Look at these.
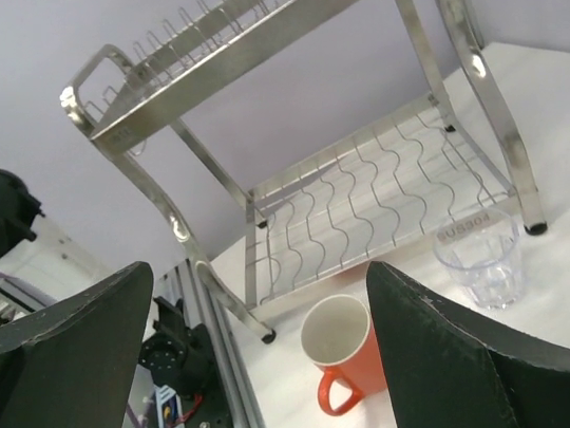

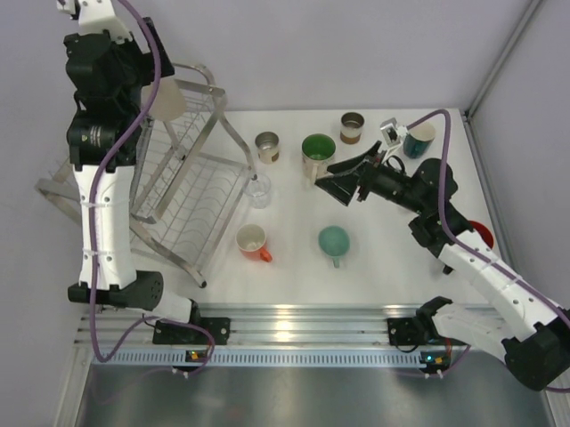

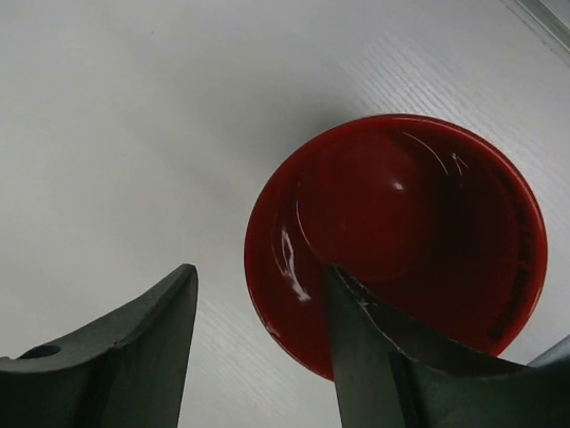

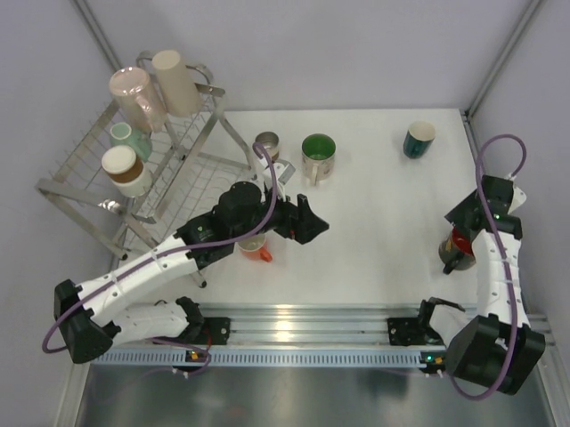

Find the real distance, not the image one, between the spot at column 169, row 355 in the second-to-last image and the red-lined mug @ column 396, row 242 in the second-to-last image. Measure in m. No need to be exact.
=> 0.17m
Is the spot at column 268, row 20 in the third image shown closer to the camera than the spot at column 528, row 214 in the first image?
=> yes
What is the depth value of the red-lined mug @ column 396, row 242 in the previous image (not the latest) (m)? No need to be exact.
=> 0.24m
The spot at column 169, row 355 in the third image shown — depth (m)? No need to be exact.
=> 0.10m
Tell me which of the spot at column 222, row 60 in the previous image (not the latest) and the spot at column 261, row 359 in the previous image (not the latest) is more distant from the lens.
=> the spot at column 261, row 359 in the previous image (not the latest)
